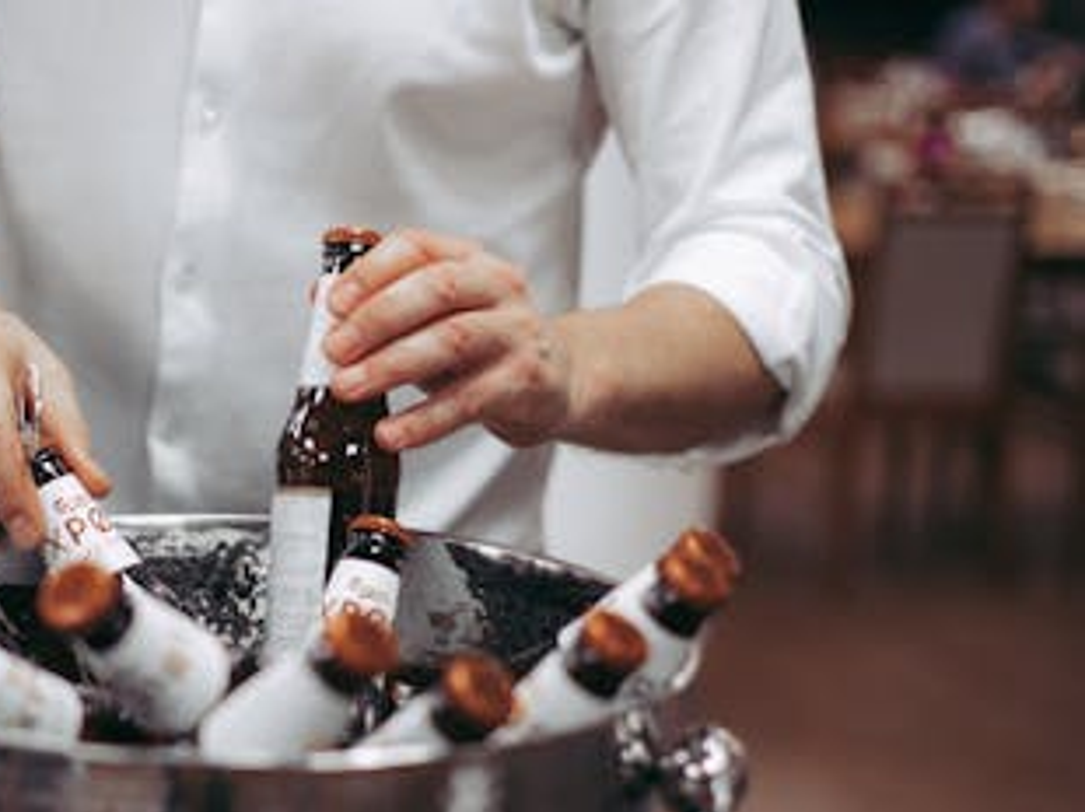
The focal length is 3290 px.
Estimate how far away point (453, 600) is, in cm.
153.2
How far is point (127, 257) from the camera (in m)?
2.143
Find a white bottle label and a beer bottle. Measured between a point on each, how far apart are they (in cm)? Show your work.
White bottle label: pixel (295, 565), depth ~ 153.4 cm
Beer bottle: pixel (320, 467), depth ~ 181.6 cm
Gap in the image plane ~ 5.9 cm
Depth gap = 181.6 - 153.4 = 28.2 cm
Distance = sqrt(gap in the image plane**2 + depth gap**2) = sqrt(5.9**2 + 28.2**2) = 28.8 cm
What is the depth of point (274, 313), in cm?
211.1
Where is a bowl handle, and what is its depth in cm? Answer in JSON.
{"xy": [694, 792], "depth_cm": 130.8}
